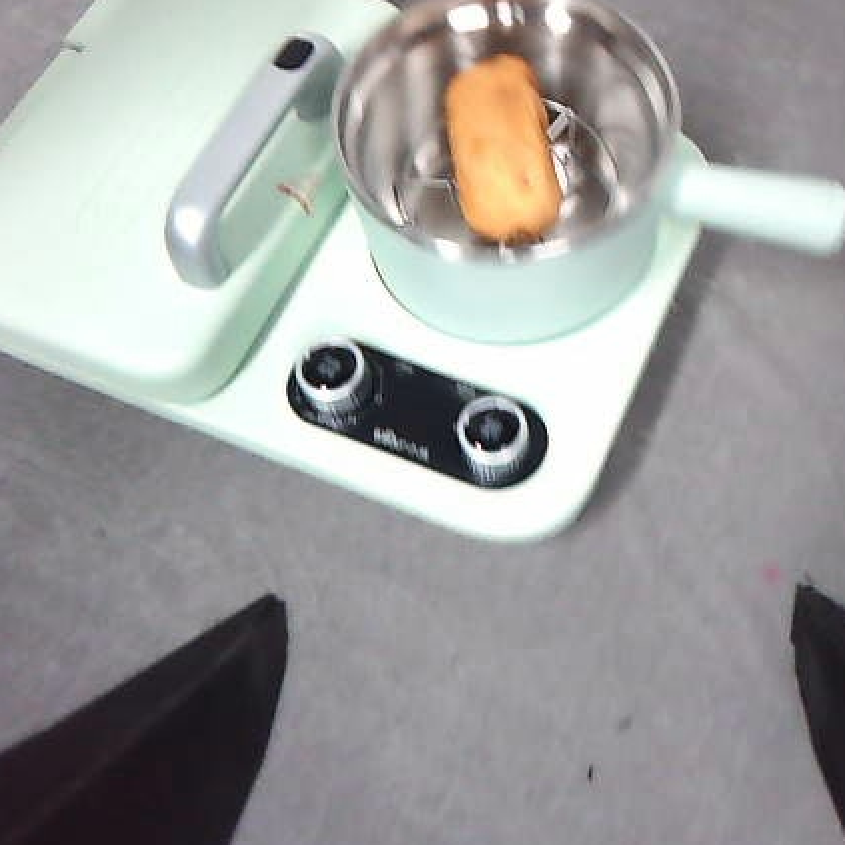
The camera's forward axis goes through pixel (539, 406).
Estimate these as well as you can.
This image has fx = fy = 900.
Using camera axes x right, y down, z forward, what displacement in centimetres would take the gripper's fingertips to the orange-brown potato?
(-1.5, -13.0, 28.1)
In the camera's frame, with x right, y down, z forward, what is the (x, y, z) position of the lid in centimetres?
(-24.1, -7.4, 44.3)
